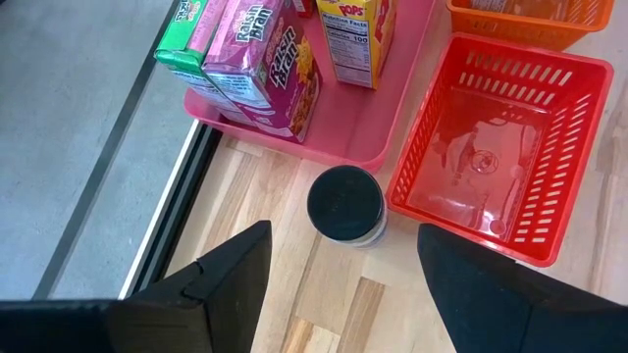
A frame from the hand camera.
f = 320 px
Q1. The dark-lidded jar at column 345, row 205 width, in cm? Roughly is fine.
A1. 5 cm

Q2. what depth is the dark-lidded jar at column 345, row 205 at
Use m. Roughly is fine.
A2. 0.18 m

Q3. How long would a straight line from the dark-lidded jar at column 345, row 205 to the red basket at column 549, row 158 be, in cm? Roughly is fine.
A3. 18 cm

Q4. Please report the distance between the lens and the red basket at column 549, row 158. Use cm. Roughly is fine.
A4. 25 cm

